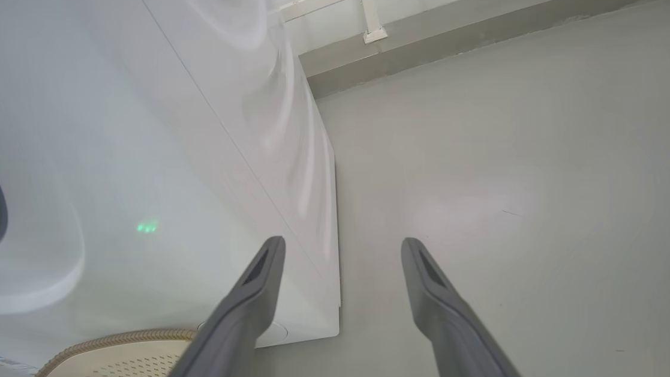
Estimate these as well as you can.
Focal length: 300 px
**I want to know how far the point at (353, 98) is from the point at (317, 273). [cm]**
70.6 cm.

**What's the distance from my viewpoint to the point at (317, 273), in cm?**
35.3 cm.

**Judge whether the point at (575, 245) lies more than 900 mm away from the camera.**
No.

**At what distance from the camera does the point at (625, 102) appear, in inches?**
22.9 in.

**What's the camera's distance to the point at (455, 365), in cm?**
6.2 cm.

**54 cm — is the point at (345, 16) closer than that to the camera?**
No.

